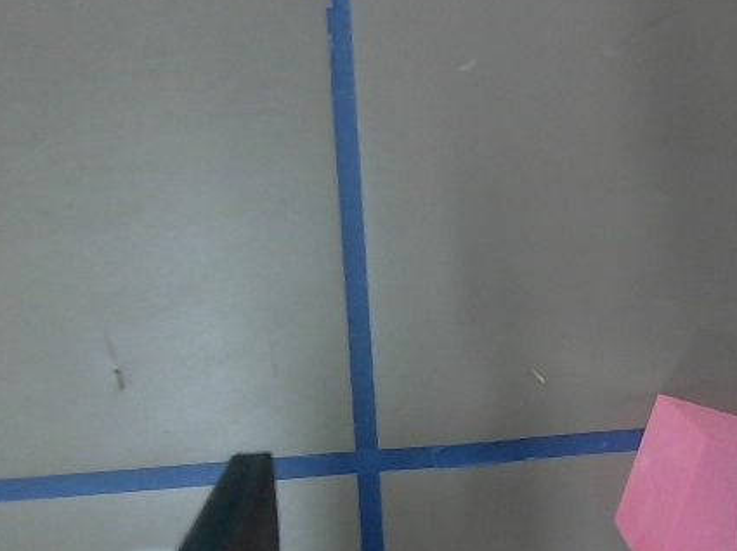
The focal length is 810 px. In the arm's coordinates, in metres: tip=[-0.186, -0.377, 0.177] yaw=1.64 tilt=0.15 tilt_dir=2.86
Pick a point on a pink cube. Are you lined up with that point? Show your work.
Pink cube: at (682, 506)
Spot straight below the gripper: (465, 342)
Gap right in the image ≈ 0.073 m
Gap up in the image ≈ -0.051 m
Image right, in the arm's axes = (cos(yaw), sin(yaw)) = (cos(1.64), sin(1.64)) = (-0.069, 0.998)
Image up, in the arm's axes = (-sin(yaw), cos(yaw)) = (-0.998, -0.069)
Move = gap right · image right + gap up · image up = 0.073 · (-0.069, 0.998) + (-0.051) · (-0.998, -0.069) = (0.046, 0.076) m
Goal = tip + move = (-0.186, -0.377) + (0.046, 0.076) = (-0.140, -0.301) m
Length of the move = √(0.046² + 0.076²) = 0.089 m
Lined up (within 0.02 m)? 0.089 ≥ 0.02, so no
